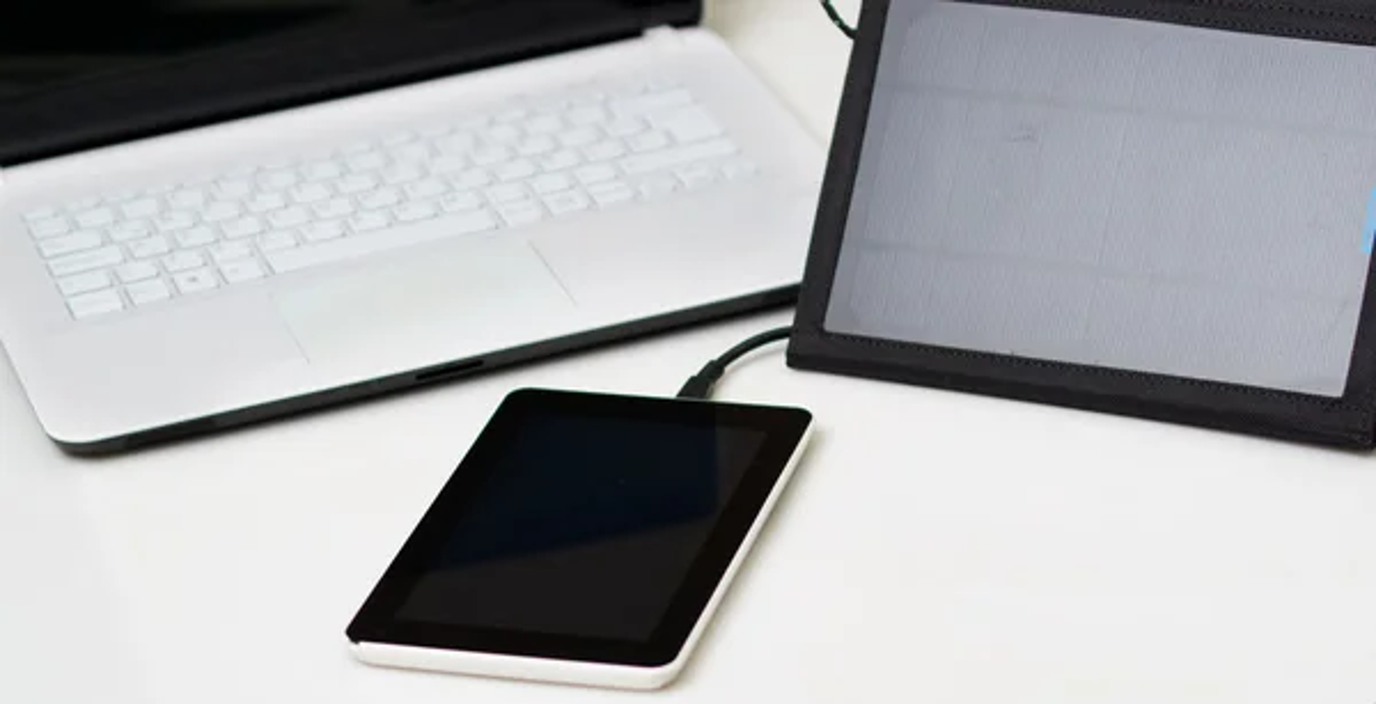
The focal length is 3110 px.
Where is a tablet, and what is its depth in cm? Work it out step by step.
Pixel: (581, 537)
Edge pixels: (356, 652), (810, 427)
Apparent size = √((810 - 356)² + (652 - 427)²) = 507 px
Real size ≈ 17.3 cm
Depth = focal length × real size / apparent size = 3110 × 17.3 / 507 = 106.1 cm
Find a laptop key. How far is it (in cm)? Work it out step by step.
Pixel: (379, 241)
Edge pixels: (269, 264), (494, 218)
Apparent size = √((494 - 269)² + (264 - 218)²) = 230 px
Real size ≈ 9.0 cm
Depth = focal length × real size / apparent size = 3110 × 9.0 / 230 = 121.7 cm
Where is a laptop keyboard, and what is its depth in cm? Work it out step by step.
Pixel: (381, 198)
Edge pixels: (44, 260), (718, 129)
Apparent size = √((718 - 44)² + (260 - 129)²) = 687 px
Real size ≈ 27.6 cm
Depth = focal length × real size / apparent size = 3110 × 27.6 / 687 = 124.9 cm
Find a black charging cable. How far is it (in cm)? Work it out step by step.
Pixel: (725, 361)
Edge pixels: (679, 397), (792, 329)
Apparent size = √((792 - 679)² + (397 - 329)²) = 132 px
Real size ≈ 4.9 cm
Depth = focal length × real size / apparent size = 3110 × 4.9 / 132 = 115.4 cm
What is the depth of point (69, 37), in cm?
127.1
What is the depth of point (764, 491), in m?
1.083
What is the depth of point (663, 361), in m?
1.175
